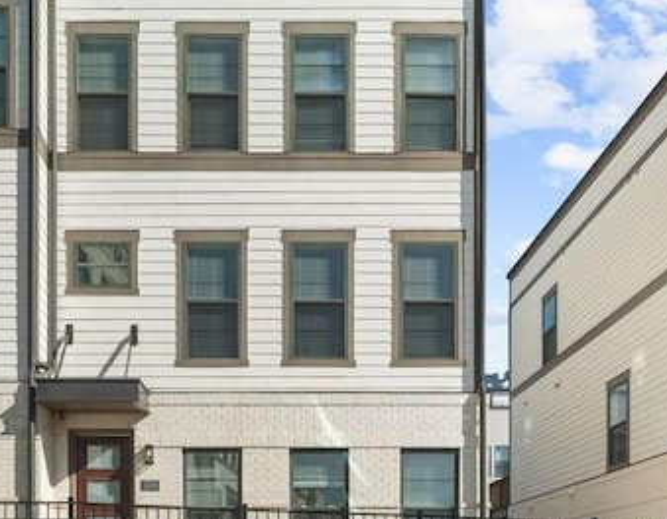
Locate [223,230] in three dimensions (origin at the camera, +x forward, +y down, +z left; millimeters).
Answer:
(20503, -404, 1558)

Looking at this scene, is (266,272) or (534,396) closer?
(266,272)

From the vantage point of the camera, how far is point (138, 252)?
2037 centimetres

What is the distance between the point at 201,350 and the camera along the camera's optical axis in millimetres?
20399

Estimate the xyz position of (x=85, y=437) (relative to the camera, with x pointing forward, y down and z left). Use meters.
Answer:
(20.32, 2.52, 3.51)

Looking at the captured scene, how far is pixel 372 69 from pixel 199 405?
536 cm

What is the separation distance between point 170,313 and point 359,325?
8.76 feet

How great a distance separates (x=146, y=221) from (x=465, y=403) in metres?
5.17

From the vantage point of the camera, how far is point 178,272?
803 inches

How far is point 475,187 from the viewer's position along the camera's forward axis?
20.7 metres

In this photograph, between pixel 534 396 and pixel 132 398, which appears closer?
pixel 132 398

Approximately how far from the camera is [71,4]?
2068cm

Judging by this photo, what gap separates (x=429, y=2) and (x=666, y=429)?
28.6ft

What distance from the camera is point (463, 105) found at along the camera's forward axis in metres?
20.9

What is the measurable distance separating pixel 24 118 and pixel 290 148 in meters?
3.80

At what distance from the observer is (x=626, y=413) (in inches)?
1081

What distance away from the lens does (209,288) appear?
2050 centimetres

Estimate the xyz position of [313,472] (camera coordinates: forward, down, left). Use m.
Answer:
(20.36, 3.00, 0.28)

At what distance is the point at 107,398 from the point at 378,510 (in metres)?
4.17

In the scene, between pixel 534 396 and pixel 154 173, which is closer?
pixel 154 173

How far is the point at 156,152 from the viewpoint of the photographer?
20.6 metres
